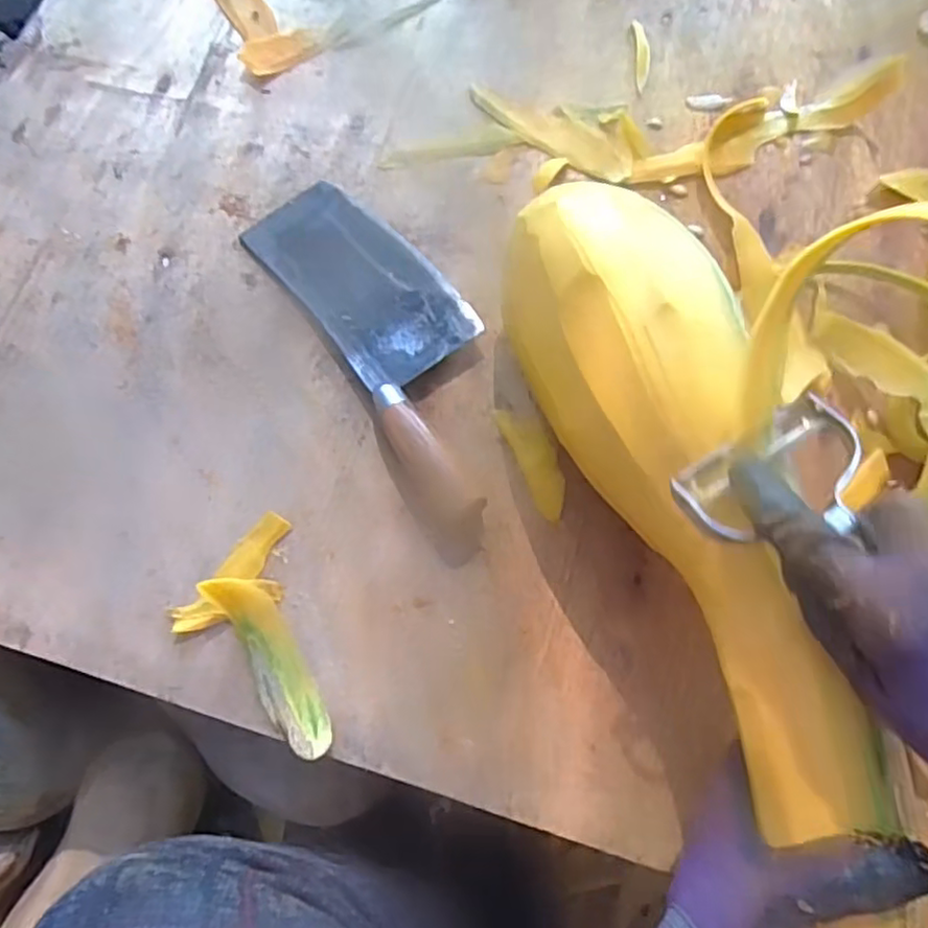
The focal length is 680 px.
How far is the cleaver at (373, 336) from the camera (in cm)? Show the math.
Opposite edges: (267, 213), (479, 543)
True span ≈ 25.9 cm
Span in pixels = √((479 - 267)² + (543 - 213)²) = 392 px
Depth = focal length · true span / span in pixels = 680 · 25.9 / 392 = 44.9 cm
